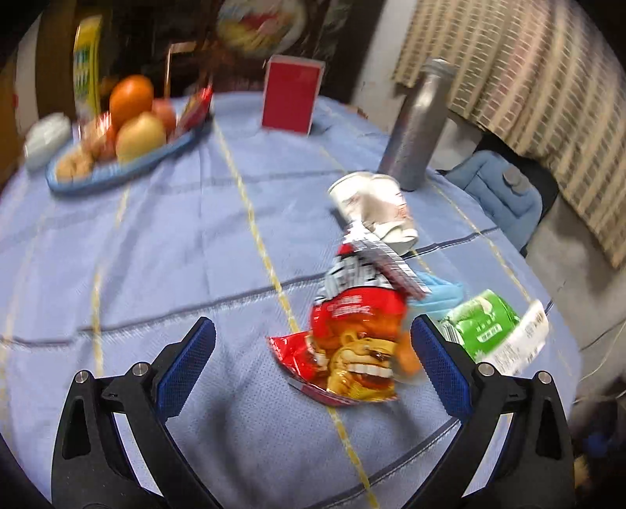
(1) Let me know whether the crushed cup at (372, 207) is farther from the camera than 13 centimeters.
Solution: Yes.
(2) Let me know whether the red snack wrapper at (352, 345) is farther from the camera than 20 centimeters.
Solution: No.
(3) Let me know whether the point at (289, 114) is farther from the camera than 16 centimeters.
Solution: Yes.
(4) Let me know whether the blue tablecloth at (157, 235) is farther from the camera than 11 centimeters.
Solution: Yes.
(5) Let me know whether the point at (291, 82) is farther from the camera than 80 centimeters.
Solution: No.
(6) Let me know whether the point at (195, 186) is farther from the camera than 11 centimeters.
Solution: Yes.
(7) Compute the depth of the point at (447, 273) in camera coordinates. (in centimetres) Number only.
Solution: 24.3
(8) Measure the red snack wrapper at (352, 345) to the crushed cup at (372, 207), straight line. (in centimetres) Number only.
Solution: 15.6
